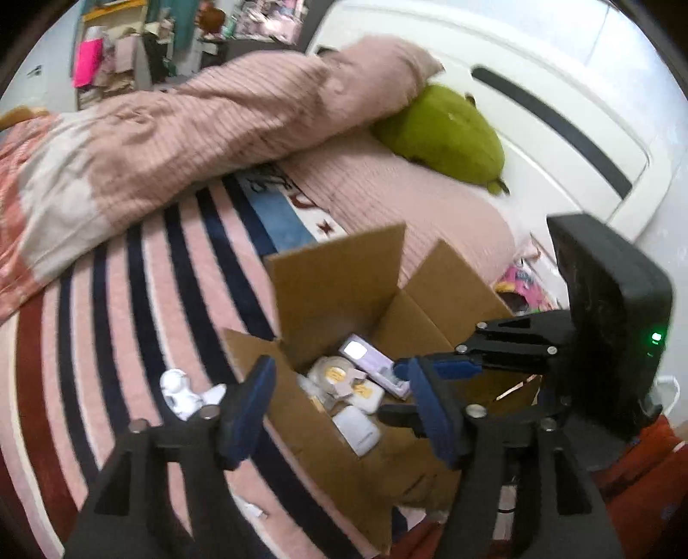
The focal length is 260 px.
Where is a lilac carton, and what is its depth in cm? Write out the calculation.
Location: (374, 361)
Edge pixels: (369, 377), (386, 356)
Apparent span = sqrt((386 - 369)^2 + (377 - 356)^2) = 27 px
True span ≈ 2.9 cm
Distance = focal length * true span / apparent span = 260 * 2.9 / 27 = 27.9 cm
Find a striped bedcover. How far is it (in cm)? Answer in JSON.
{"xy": [142, 275], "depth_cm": 28.9}
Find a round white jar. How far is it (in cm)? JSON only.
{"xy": [336, 373], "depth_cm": 27.2}
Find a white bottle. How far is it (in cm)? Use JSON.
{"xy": [356, 425], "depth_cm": 24.6}
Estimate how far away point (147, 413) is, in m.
0.199
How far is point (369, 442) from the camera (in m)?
0.240
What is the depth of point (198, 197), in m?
0.411
